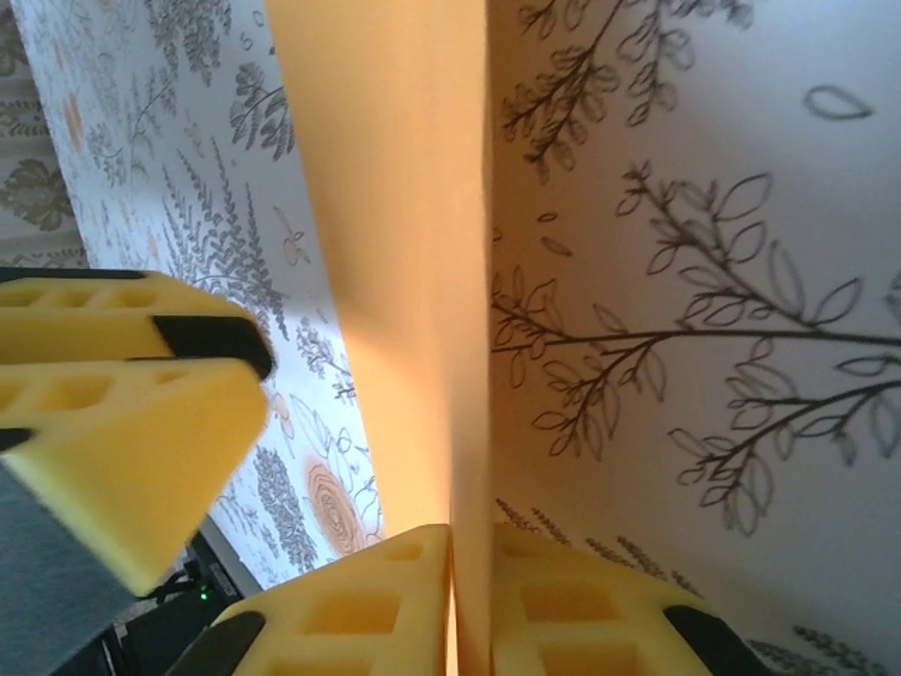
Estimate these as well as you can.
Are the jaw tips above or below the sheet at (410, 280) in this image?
below

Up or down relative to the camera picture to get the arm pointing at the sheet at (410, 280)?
up

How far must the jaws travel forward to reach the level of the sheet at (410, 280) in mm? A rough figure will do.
37

